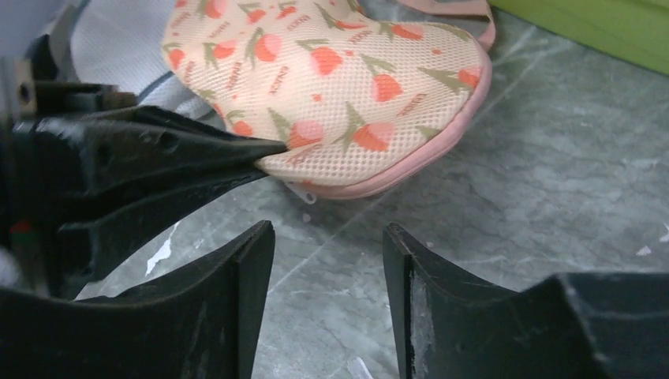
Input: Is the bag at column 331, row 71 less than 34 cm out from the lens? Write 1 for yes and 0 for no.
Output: 1
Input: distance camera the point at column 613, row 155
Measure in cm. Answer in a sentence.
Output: The distance from the camera to the point at column 613, row 155 is 21.2 cm.
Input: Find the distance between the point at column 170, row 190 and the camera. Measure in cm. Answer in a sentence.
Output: From the viewpoint of this photo, the point at column 170, row 190 is 14.6 cm away.
